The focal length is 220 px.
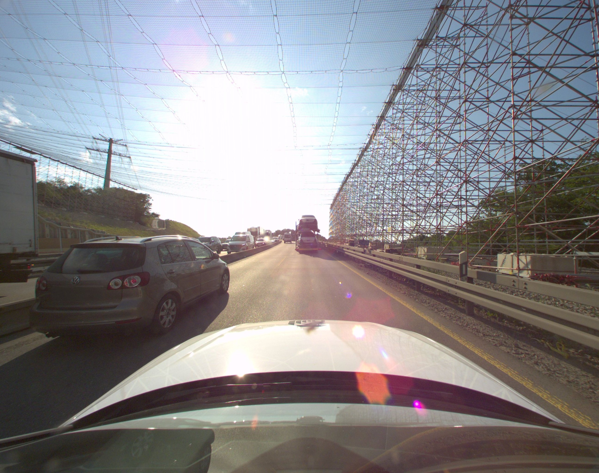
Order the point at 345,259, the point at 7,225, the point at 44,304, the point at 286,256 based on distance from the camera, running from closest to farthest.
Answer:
the point at 44,304
the point at 7,225
the point at 345,259
the point at 286,256

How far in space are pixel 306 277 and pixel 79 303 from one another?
22.3 ft

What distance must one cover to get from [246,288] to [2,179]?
749cm

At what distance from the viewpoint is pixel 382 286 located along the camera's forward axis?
6.71 metres

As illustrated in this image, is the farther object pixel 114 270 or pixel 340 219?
pixel 340 219

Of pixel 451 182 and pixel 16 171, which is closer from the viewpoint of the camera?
pixel 16 171

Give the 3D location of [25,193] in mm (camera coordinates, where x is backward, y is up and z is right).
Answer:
(-6832, 1248, -8486)

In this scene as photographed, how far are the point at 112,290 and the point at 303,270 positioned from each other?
8258 mm

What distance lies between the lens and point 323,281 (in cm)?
771

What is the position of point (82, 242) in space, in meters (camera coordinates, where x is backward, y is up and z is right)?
(-2.84, -0.09, -2.81)

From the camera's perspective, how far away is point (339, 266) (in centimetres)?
1177

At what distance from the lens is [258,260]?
15.3 metres

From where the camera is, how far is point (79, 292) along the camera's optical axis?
2480 mm

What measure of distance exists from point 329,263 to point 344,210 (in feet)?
142

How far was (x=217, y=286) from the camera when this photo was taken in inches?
223

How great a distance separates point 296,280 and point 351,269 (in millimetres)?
3530

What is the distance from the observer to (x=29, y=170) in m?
6.88

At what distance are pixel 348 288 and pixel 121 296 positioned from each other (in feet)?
17.6

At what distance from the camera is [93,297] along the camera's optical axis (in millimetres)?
2544

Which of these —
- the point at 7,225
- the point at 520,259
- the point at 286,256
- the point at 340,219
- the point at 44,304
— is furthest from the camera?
the point at 340,219

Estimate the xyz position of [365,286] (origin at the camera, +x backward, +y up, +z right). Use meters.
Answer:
(-6.96, -1.56, 1.94)

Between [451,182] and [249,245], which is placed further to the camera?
[249,245]

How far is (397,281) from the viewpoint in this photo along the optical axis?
738cm
